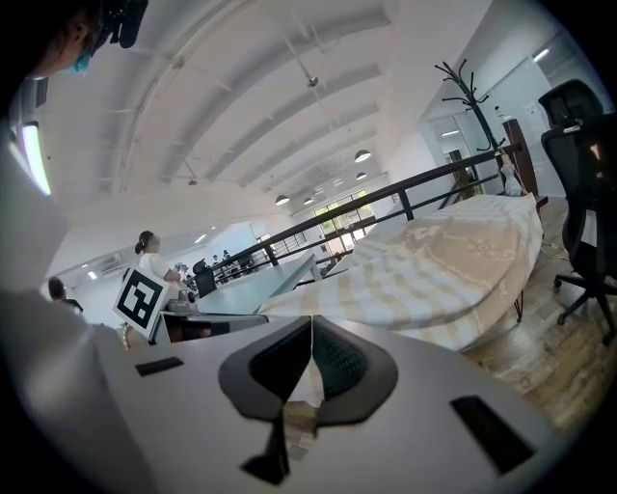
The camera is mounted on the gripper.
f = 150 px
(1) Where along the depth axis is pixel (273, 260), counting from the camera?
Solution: ~155.5 cm.
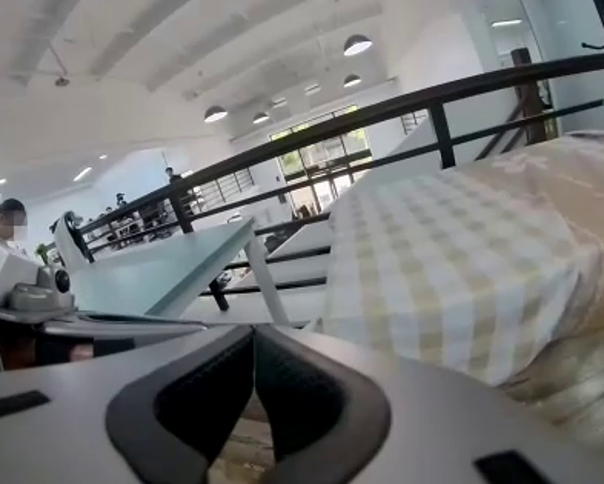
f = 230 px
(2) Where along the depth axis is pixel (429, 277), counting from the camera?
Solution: ~31.5 cm.
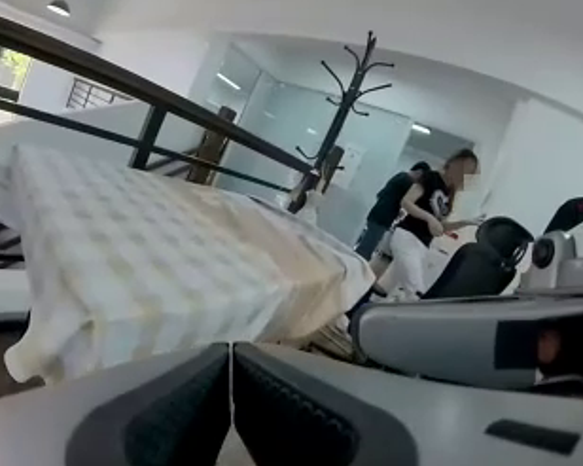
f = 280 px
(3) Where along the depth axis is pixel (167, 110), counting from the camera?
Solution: ~94.0 cm.
